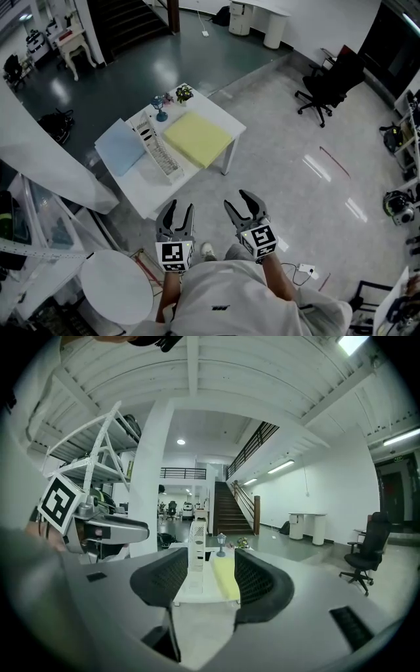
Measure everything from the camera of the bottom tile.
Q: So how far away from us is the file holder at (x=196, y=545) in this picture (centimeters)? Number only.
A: 58.5
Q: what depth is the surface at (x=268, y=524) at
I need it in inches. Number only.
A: 157.6
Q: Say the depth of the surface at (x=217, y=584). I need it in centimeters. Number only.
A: 42.7
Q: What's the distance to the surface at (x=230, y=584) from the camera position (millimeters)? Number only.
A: 388
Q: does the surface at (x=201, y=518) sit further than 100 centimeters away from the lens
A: yes
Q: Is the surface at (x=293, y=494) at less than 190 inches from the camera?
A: yes
